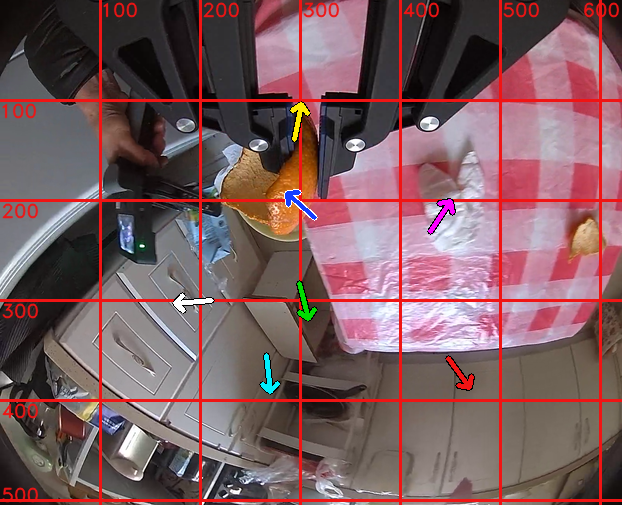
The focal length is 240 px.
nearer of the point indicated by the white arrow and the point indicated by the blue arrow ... point indicated by the blue arrow
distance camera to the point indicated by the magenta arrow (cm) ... 19
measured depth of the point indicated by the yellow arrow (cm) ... 19
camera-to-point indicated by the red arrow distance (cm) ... 78
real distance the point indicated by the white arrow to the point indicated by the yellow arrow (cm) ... 56
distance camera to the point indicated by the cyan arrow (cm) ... 86
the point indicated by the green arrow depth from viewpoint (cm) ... 103
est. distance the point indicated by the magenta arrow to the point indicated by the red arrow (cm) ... 106
